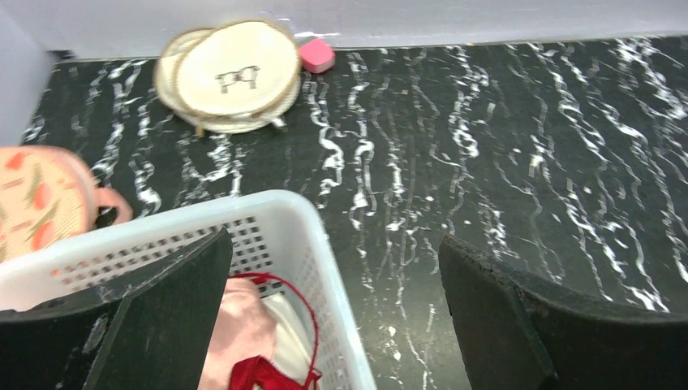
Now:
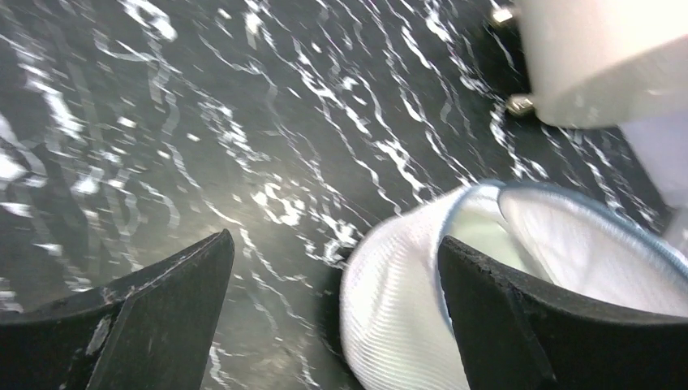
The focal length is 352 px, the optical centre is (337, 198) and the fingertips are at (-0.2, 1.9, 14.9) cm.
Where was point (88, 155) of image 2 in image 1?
[401, 209]
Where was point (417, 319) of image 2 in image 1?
out of view
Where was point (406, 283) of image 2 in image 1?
out of view
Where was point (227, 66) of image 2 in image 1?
[506, 183]
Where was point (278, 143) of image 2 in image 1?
[530, 250]
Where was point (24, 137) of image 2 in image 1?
[375, 189]
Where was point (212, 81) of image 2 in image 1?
[493, 190]
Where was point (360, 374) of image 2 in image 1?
out of view
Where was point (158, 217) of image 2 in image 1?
[426, 263]
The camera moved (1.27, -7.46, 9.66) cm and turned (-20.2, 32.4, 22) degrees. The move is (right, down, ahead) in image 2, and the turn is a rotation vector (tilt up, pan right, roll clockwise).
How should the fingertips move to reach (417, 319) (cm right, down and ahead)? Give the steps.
In image 1: out of view, so can't triangulate
Depth by eye ~ 22.8 cm
Right of the camera = (x - centre x) * depth / focal length = (417 - 337) * 22.8 / 352 = 5.2 cm
Down from the camera = (y - centre y) * depth / focal length = (319 - 198) * 22.8 / 352 = 7.8 cm
Offset = (right, down, depth) - fingertips = (5.2, 7.8, 22.8) - (-0.2, 1.9, 14.9) = (5.4, 5.9, 7.9) cm
Would the fingertips close on that exact spot? no
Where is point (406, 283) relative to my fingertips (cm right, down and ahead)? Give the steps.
In image 1: out of view, so can't triangulate
Depth by eye ~ 23.6 cm
Right of the camera = (x - centre x) * depth / focal length = (406 - 337) * 23.6 / 352 = 4.6 cm
Down from the camera = (y - centre y) * depth / focal length = (283 - 198) * 23.6 / 352 = 5.7 cm
Offset = (right, down, depth) - fingertips = (4.6, 5.7, 23.6) - (-0.2, 1.9, 14.9) = (4.8, 3.8, 8.7) cm
Would the fingertips close on that exact spot? no
